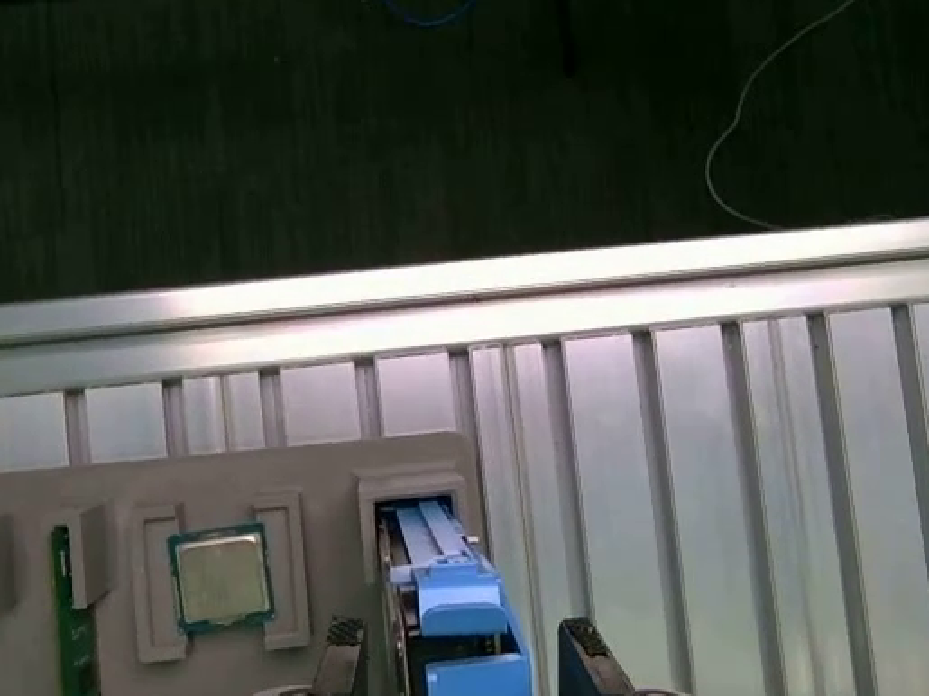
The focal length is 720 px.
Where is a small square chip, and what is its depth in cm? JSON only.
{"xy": [220, 570], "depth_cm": 26.7}
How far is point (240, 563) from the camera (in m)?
0.268
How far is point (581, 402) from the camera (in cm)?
30.1
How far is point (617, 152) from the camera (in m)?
1.145
